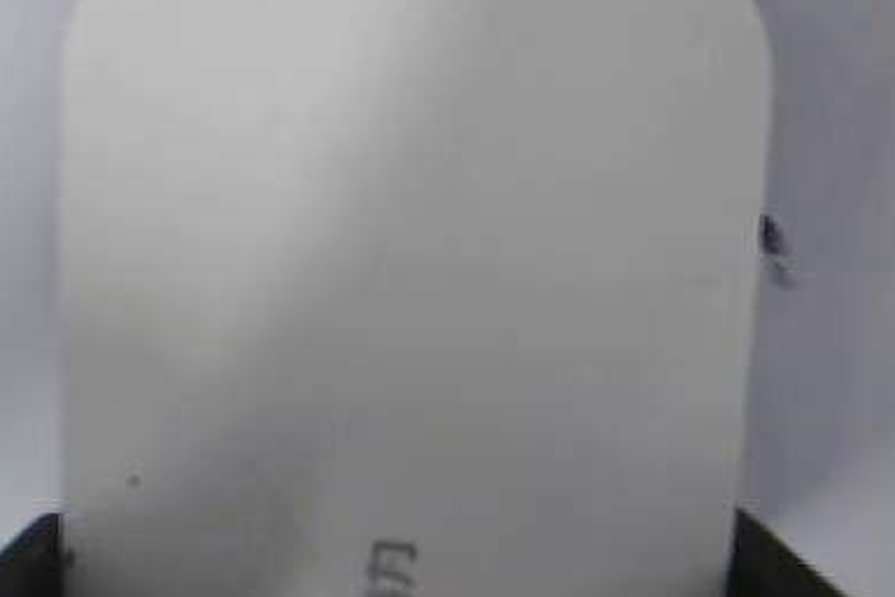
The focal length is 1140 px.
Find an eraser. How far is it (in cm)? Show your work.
Pixel: (413, 295)
Opposite edges: (64, 418), (744, 425)
Size in pixels = √((744 - 64)² + (425 - 418)²) = 680 px
Physical size ≈ 6.0 cm
Distance from the camera = focal length × physical size / size in pixels = 1140 × 6.0 / 680 = 10.1 cm
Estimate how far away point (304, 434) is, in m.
0.10
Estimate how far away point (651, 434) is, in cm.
9.9
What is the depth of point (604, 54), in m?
0.10
